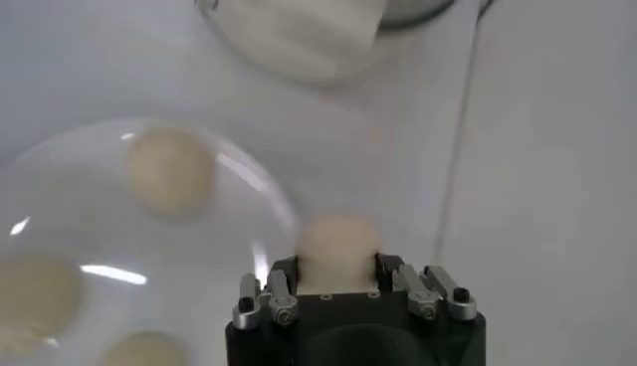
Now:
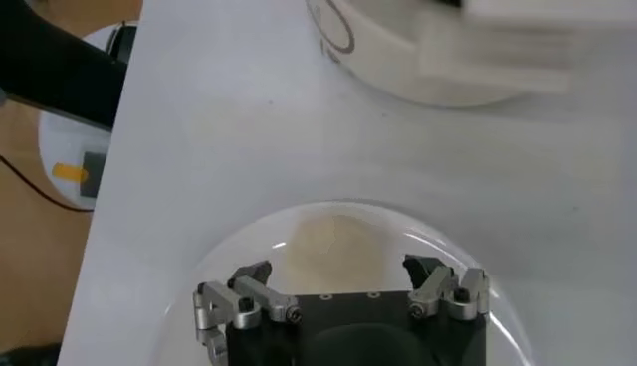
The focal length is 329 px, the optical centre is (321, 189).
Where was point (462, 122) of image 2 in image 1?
[297, 88]
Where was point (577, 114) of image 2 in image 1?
[374, 104]
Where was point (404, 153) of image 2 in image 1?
[248, 100]
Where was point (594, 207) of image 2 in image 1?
[371, 167]
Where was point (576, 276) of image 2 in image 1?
[351, 211]
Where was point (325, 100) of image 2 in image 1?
[190, 40]
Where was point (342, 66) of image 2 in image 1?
[211, 15]
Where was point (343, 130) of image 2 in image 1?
[201, 69]
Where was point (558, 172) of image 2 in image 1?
[354, 140]
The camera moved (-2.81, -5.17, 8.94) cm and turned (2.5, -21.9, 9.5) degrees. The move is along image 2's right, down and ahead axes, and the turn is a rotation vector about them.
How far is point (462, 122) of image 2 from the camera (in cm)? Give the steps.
Match in image 1: (297, 88)
Lens distortion: small
Corrected for the turn = (297, 88) rotated by (-2.5, 21.9, -9.5) degrees = (409, 95)
Shift in x = 409 − 462 = -53 px
Pixels from centre = 409 − 321 = 88 px
Depth = (focal length × move right − pixels from centre × move ahead) / shift = (329 × (-2.81) − 88 × 8.94) / (-53) = (-924.49 − 786.72) / (-53) = -1711.21 / (-53) = 32.3 cm
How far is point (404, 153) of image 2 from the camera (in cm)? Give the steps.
Match in image 1: (248, 100)
Lens distortion: small
Corrected for the turn = (248, 100) rotated by (-2.5, 21.9, -9.5) degrees = (363, 119)
Shift in x = 363 − 404 = -41 px
Pixels from centre = 363 − 321 = 42 px
Depth = (focal length × move right − pixels from centre × move ahead) / shift = (329 × (-2.81) − 42 × 8.94) / (-41) = (-924.49 − 375.48) / (-41) = -1299.97 / (-41) = 31.7 cm
